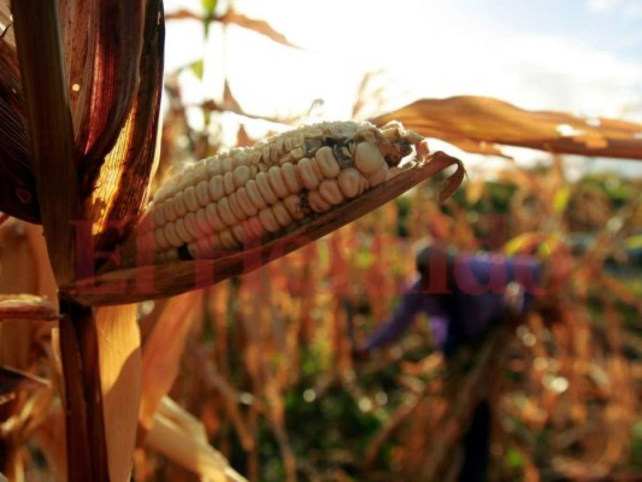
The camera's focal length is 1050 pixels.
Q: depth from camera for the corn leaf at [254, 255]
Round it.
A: The corn leaf at [254, 255] sits about 47 centimeters away.
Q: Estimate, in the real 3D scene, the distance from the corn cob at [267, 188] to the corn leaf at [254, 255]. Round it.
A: My estimate is 3 centimeters.
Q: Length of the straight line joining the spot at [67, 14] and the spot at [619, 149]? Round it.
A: About 29 centimeters apart.
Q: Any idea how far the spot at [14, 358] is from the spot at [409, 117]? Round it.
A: Estimated: 25 centimeters.
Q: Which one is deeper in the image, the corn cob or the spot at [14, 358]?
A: Probably the spot at [14, 358].
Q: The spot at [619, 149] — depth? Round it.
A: It's 55 centimeters away.
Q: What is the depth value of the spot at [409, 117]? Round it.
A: Maybe 54 centimeters.
